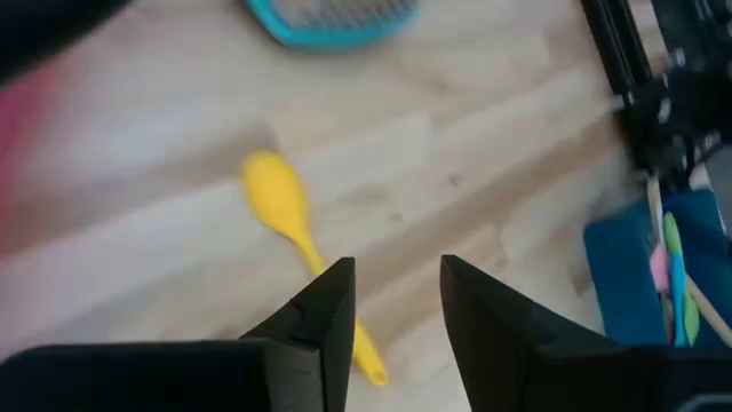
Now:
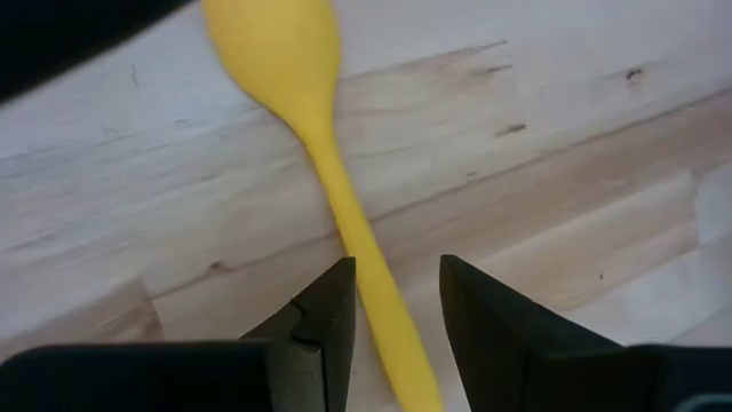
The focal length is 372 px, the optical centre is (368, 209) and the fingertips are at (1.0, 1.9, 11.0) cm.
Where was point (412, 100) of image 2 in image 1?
[344, 213]
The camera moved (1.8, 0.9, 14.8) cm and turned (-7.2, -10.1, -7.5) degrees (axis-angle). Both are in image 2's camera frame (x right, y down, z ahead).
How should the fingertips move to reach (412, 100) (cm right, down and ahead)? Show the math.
Match in image 1: (344, 213)
Lens distortion: small
With the camera's turn undone = (344, 213) rotated by (7.2, 10.1, 7.5) degrees = (413, 167)
Disparity in y = 167 - 100 = 67 px
Pixels from centre = 167 - 209 = -42 px
Depth = (focal length · move down - pixels from centre · move ahead) / disparity = (372 · 0.9 - (-42) · 14.8) / 67 = (334.8 - (-621.6)) / 67 = 956.4 / 67 = 14.3 cm
Right of the camera = (x - centre x) · depth / focal length = (412 - 368) · 14.3 / 372 = 1.7 cm
Down from the camera = (y - centre y) · depth / focal length = (100 - 209) · 14.3 / 372 = -4.2 cm
Offset = (right, down, depth) - fingertips = (1.7, -4.2, 14.3) - (1.0, 1.9, 11.0) = (0.7, -6.1, 3.3) cm
Between the fingers? no
